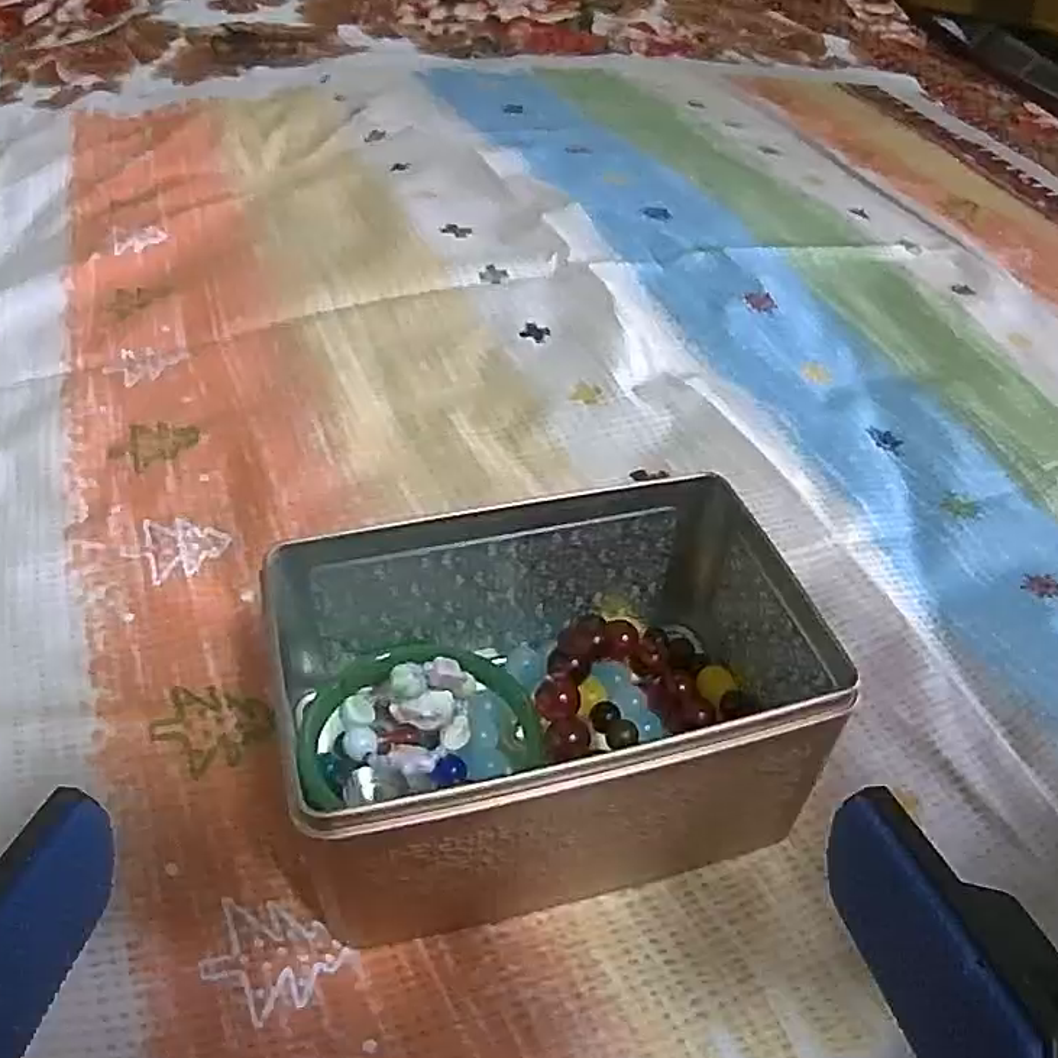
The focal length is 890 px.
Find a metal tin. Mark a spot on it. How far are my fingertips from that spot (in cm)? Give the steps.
Where the fingertips would meet: at (467, 785), depth ≈ 13.1 cm
Metal tin: at (673, 547), depth ≈ 28.0 cm
Ahead = object depth − fingertip depth = 28.0 − 13.1 = 14.9 cm
Right of the fingertips ≈ 6.6 cm
Down from the fingertips ≈ -3.7 cm
Distance = √(ahead² + right² + down²) = √(14.9² + 6.6² + (-3.7)²) = 16.7 cm
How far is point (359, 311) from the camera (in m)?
0.448
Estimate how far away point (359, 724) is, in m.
0.270
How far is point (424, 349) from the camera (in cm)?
42.7
